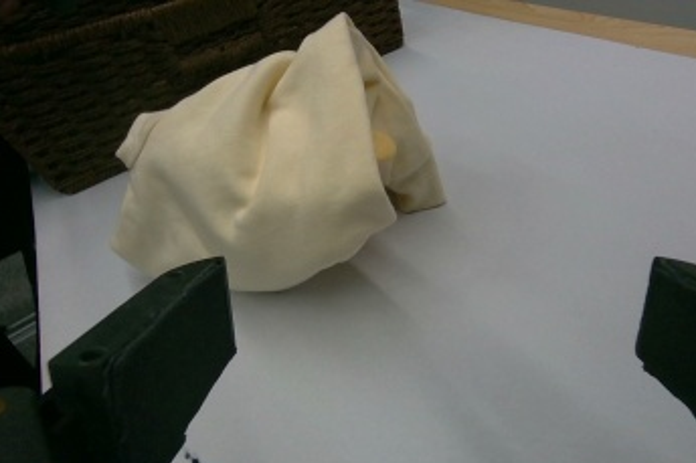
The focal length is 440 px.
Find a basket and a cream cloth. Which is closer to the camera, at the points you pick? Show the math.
Basket: pixel (67, 71), depth ≈ 33.6 cm
Cream cloth: pixel (280, 166), depth ≈ 18.7 cm
Compare the depths: 18.7 < 33.6
Answer: cream cloth
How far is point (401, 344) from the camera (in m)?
0.21
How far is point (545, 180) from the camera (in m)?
0.28
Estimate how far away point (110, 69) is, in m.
0.35
